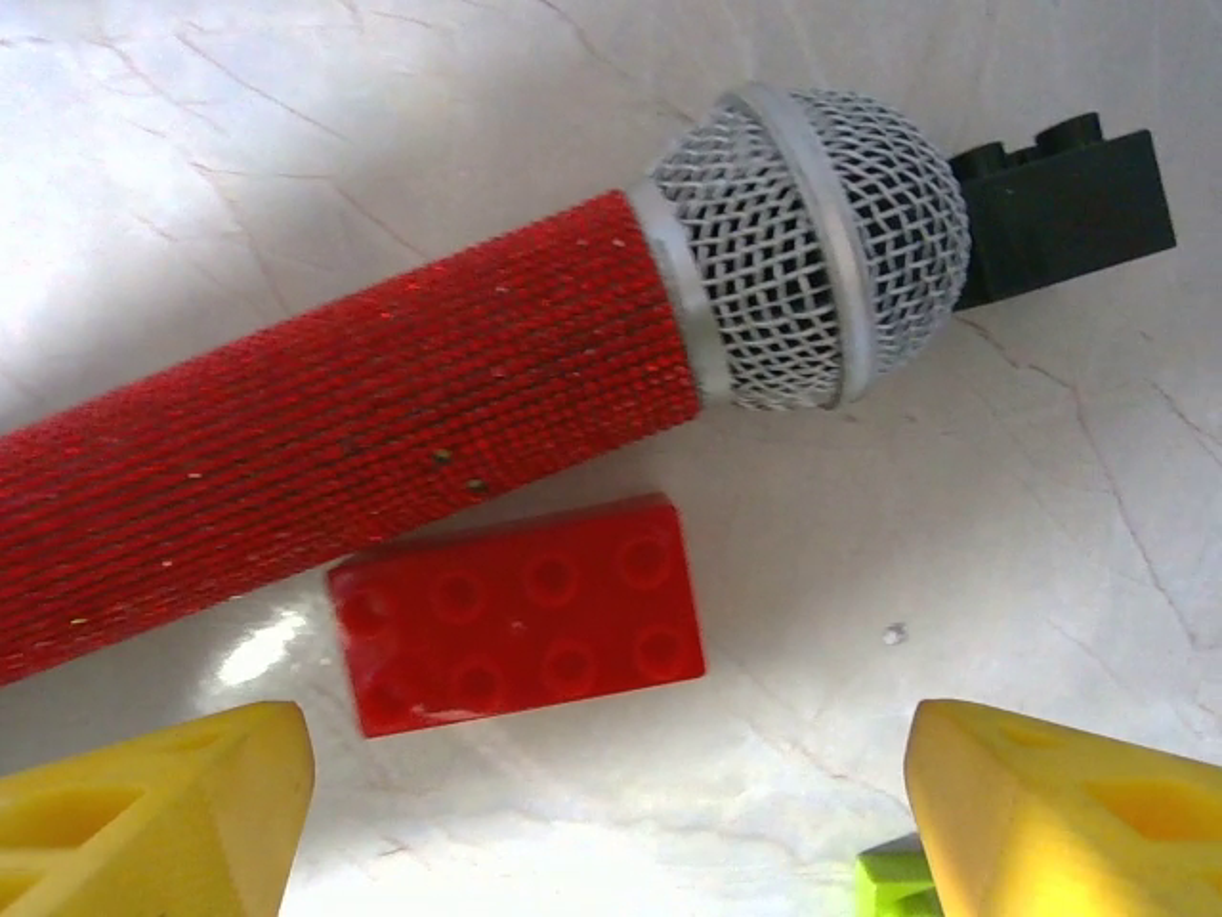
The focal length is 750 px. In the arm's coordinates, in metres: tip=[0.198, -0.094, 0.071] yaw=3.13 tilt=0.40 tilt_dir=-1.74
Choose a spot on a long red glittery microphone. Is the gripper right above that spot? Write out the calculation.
Long red glittery microphone: pixel (363, 432)
Spot straight below the gripper: (590, 646)
Gap right in the image ≈ -0.033 m
Gap up in the image ≈ 0.039 m
Image right, in the arm's axes = (cos(yaw), sin(yaw)) = (cos(3.13), sin(3.13)) = (-1.000, 0.012)
Image up, in the arm's axes = (-sin(yaw), cos(yaw)) = (-0.012, -1.000)
Move = gap right · image right + gap up · image up = -0.033 · (-1.000, 0.012) + 0.039 · (-0.012, -1.000) = (0.033, -0.039) m
Target = tip + move = (0.198, -0.094) + (0.033, -0.039) = (0.231, -0.133) m
Length of the move = √(0.033² + (-0.039)²) = 0.051 m
Lined up (within 0.02 m)? 0.051 ≥ 0.02, so no
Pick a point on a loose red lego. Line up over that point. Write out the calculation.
Loose red lego: pixel (516, 642)
Spot straight below the gripper: (590, 646)
Gap right in the image ≈ -0.013 m
Gap up in the image ≈ 0.001 m
Image right, in the arm's axes = (cos(yaw), sin(yaw)) = (cos(3.13), sin(3.13)) = (-1.000, 0.012)
Image up, in the arm's axes = (-sin(yaw), cos(yaw)) = (-0.012, -1.000)
Move = gap right · image right + gap up · image up = -0.013 · (-1.000, 0.012) + 0.001 · (-0.012, -1.000) = (0.013, -0.001) m
Target = tip + move = (0.198, -0.094) + (0.013, -0.001) = (0.211, -0.095) m
Length of the move = √(0.013² + (-0.001)²) = 0.013 m
Already lined up (within 0.02 m)? 0.013 < 0.02, so yes
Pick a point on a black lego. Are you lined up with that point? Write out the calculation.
Black lego: pixel (1070, 193)
Spot straight below the gripper: (590, 646)
Gap right in the image ≈ 0.074 m
Gap up in the image ≈ 0.075 m
Image right, in the arm's axes = (cos(yaw), sin(yaw)) = (cos(3.13), sin(3.13)) = (-1.000, 0.012)
Image up, in the arm's axes = (-sin(yaw), cos(yaw)) = (-0.012, -1.000)
Move = gap right · image right + gap up · image up = 0.074 · (-1.000, 0.012) + 0.075 · (-0.012, -1.000) = (-0.075, -0.074) m
Target = tip + move = (0.198, -0.094) + (-0.075, -0.074) = (0.123, -0.168) m
Length of the move = √((-0.075)² + (-0.074)²) = 0.105 m
Lined up (within 0.02 m)? 0.105 ≥ 0.02, so no
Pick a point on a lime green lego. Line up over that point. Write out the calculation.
Lime green lego: pixel (894, 881)
Spot straight below the gripper: (590, 646)
Gap right in the image ≈ 0.060 m
Gap up in the image ≈ -0.051 m
Image right, in the arm's axes = (cos(yaw), sin(yaw)) = (cos(3.13), sin(3.13)) = (-1.000, 0.012)
Image up, in the arm's axes = (-sin(yaw), cos(yaw)) = (-0.012, -1.000)
Move = gap right · image right + gap up · image up = 0.060 · (-1.000, 0.012) + (-0.051) · (-0.012, -1.000) = (-0.059, 0.052) m
Target = tip + move = (0.198, -0.094) + (-0.059, 0.052) = (0.139, -0.042) m
Length of the move = √((-0.059)² + 0.052²) = 0.079 m
Already lined up (within 0.02 m)? 0.079 ≥ 0.02, so no
